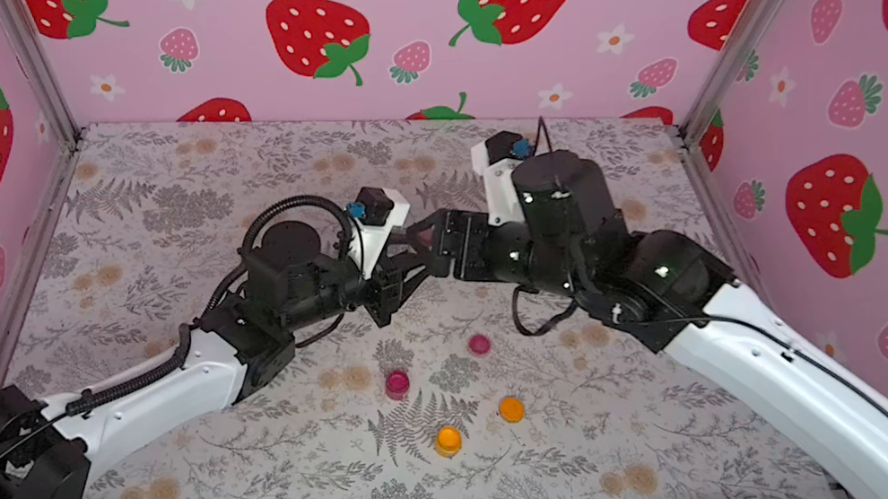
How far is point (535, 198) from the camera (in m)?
0.525
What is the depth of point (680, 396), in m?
0.913
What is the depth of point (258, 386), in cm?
62.6
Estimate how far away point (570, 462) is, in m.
0.856
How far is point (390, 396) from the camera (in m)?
0.909
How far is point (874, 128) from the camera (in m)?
0.851
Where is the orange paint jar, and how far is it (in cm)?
(450, 439), 85.8 cm
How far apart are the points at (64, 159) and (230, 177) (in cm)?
35.1
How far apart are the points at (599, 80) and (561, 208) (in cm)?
76.2
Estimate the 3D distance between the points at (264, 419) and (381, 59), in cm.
63.0
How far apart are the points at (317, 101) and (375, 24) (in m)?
0.196
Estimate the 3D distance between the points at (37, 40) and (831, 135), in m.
1.221
